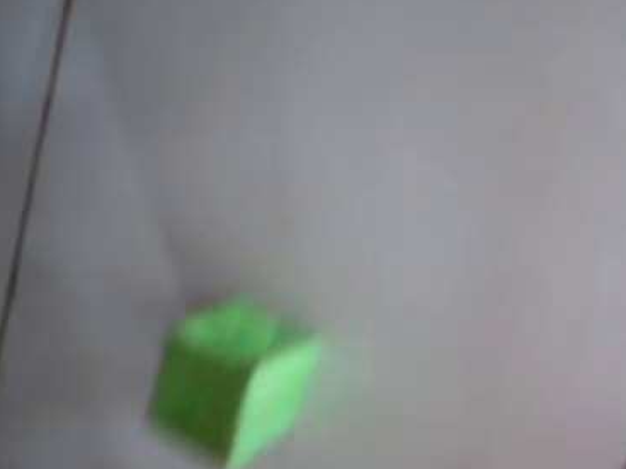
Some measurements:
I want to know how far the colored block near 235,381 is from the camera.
Roughly 170 millimetres from the viewpoint.
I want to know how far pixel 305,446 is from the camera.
Roughly 206 millimetres from the viewpoint.
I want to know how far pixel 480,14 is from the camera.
Roughly 169 millimetres from the viewpoint.
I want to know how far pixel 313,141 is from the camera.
Roughly 192 millimetres from the viewpoint.
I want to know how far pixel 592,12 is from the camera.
Roughly 158 millimetres from the viewpoint.
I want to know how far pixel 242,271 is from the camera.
Roughly 207 millimetres from the viewpoint.
